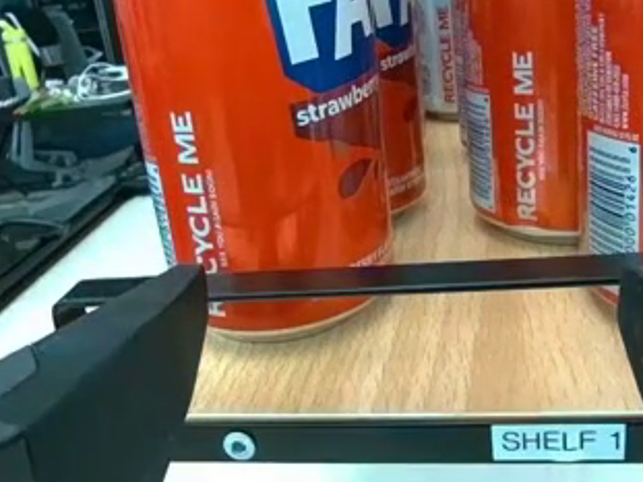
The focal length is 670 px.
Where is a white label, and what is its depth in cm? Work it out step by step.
Position in the image: (559, 441)
Edge pixels: (493, 443), (625, 443)
Size in the image = 625 - 493 = 132 px
Actual size ≈ 2.3 cm
Depth = focal length * actual size / size in the image = 670 * 2.3 / 132 = 11.7 cm
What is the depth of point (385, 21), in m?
0.230
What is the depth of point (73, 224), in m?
0.689
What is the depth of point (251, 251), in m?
0.164
